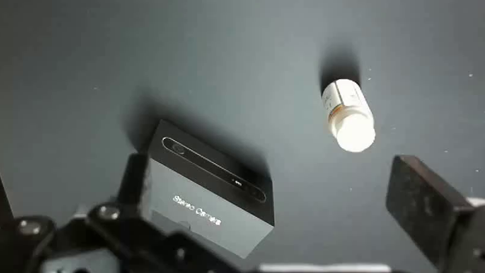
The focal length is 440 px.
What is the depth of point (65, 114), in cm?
67.6
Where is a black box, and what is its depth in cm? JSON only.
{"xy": [211, 195], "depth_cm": 59.4}
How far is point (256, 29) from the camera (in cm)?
56.6
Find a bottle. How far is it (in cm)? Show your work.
Position in the image: (346, 110)
Edge pixels: (328, 125), (368, 106)
Size in the image = √((368 - 328)² + (125 - 106)²) = 44 px
True size ≈ 5.1 cm
Distance from the camera = focal length × true size / size in the image = 440 × 5.1 / 44 = 51.0 cm
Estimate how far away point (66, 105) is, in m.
0.67
